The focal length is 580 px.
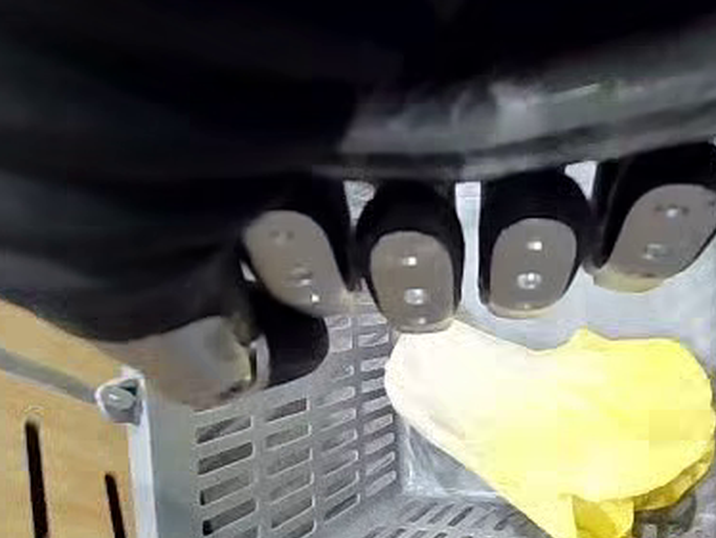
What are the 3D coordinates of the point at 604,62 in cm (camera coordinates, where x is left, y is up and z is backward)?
(-2.6, 2.2, -6.2)

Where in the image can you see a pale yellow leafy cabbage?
[571, 431]

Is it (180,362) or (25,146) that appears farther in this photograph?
(180,362)

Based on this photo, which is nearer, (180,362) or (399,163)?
(399,163)

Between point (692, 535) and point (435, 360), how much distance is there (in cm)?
17.9

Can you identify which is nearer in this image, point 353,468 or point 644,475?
point 644,475

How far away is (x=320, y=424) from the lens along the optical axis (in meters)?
0.34

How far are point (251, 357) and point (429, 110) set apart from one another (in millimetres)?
55

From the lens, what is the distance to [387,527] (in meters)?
0.34

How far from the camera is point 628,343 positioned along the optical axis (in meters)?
0.33

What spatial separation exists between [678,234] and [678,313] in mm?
281

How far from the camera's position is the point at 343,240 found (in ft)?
0.30

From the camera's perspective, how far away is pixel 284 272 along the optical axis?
0.09m

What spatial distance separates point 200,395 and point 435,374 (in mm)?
279

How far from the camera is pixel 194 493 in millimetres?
270

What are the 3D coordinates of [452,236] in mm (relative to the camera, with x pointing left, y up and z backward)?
(-14, 5, -86)

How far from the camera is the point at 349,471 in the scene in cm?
35.4

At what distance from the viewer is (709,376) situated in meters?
0.30
